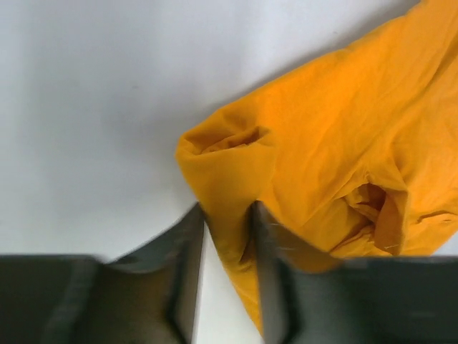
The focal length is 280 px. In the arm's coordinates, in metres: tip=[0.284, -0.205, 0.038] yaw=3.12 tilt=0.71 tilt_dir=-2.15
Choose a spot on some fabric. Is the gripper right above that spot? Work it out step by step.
Fabric: at (229, 179)
Going straight down, the gripper lands at: (227, 207)
Error right in the picture ≈ -0.003 m
Error up in the picture ≈ 0.019 m
Picture right, in the arm's axes = (cos(yaw), sin(yaw)) = (cos(3.12), sin(3.12)) = (-1.000, 0.022)
Picture up, in the arm's axes = (-sin(yaw), cos(yaw)) = (-0.022, -1.000)
Move = error right × picture right + error up × picture up = -0.003 × (-1.000, 0.022) + 0.019 × (-0.022, -1.000) = (0.003, -0.019) m
Target = tip + move = (0.284, -0.205) + (0.003, -0.019) = (0.287, -0.224) m
Distance to move = √(0.003² + (-0.019)²) = 0.019 m
Lined up (within 0.02 m)? 0.019 < 0.02, so yes
